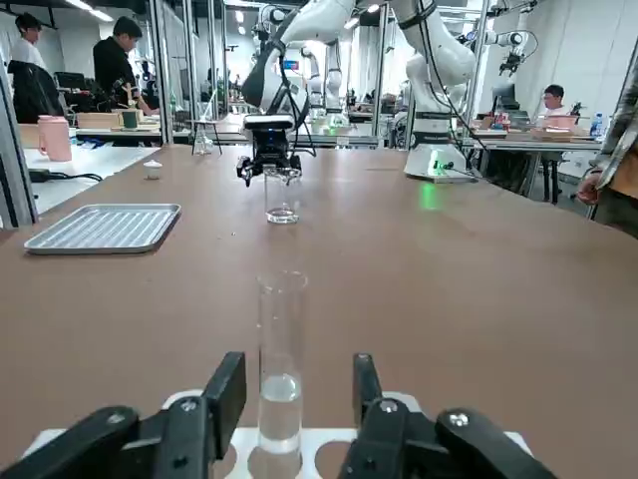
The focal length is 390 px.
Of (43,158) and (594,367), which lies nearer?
(594,367)

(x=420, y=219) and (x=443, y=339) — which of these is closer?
(x=443, y=339)

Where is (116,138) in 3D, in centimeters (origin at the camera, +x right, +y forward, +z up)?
(-127.1, 238.6, 66.3)

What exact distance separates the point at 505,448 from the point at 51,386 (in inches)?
14.86

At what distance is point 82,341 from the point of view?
0.393m

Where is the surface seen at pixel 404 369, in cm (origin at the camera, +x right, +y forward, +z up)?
(8.0, 37.2, -12.0)

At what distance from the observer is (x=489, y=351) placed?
404mm

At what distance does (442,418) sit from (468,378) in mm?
295

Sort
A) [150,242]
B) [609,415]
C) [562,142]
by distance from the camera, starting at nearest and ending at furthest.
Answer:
1. [609,415]
2. [150,242]
3. [562,142]

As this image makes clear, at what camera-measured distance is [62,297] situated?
0.472 meters

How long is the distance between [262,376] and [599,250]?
759mm

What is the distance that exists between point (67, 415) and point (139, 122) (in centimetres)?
269.1

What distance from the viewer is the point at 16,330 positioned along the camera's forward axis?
0.405 meters

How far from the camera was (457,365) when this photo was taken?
381 millimetres

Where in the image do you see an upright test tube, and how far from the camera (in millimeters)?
(279,364), 147 millimeters

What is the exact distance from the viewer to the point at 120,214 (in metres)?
0.783

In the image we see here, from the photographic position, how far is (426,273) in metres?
0.576

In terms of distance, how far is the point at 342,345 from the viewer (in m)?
0.404
